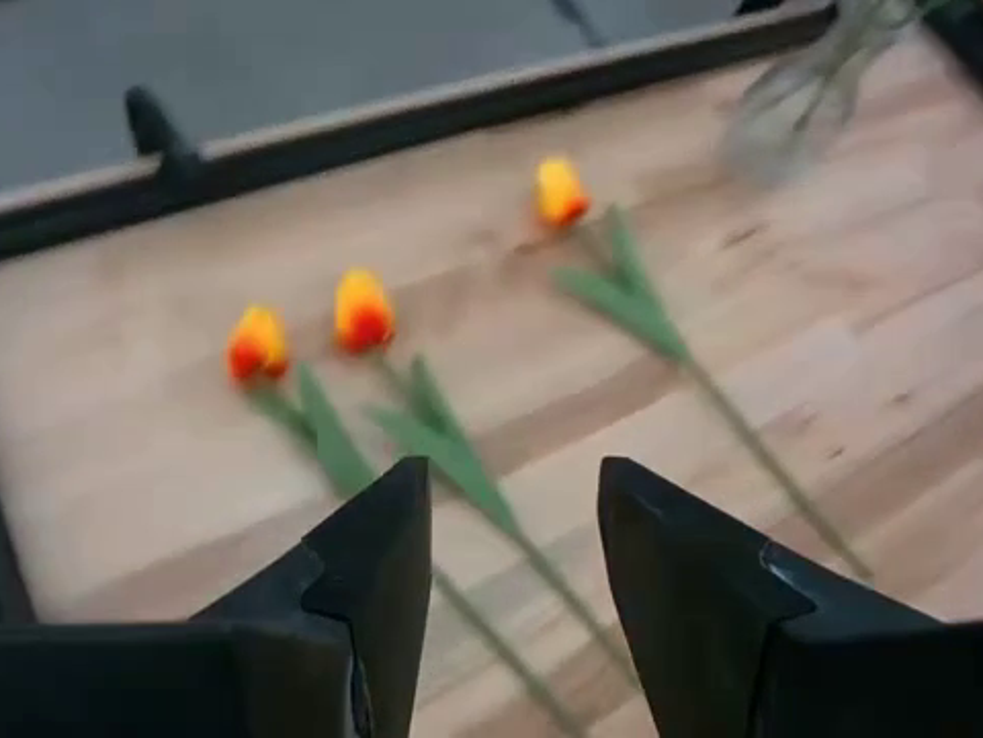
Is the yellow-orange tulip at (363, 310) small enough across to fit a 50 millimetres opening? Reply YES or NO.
YES.
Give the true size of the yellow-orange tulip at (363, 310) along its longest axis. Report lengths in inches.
~1.8 inches.
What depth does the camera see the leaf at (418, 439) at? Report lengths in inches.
~14.4 inches.
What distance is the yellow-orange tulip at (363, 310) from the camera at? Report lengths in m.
~0.367 metres.
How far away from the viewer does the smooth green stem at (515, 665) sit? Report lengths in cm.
~33.7 centimetres.
